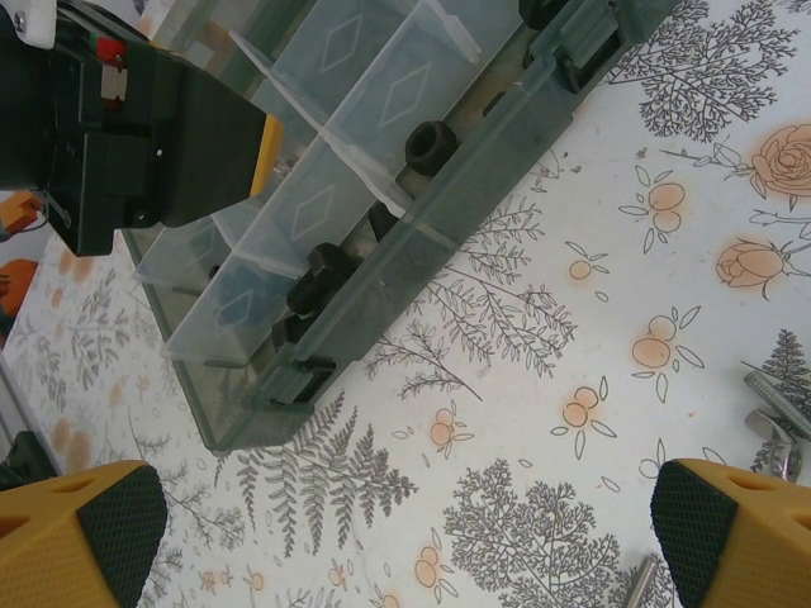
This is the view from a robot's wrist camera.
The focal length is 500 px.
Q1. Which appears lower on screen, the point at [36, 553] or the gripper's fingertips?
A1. the point at [36, 553]

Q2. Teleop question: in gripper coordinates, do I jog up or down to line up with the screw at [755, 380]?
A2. down

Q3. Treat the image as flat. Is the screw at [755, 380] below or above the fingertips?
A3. above

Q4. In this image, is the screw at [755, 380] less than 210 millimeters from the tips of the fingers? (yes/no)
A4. yes

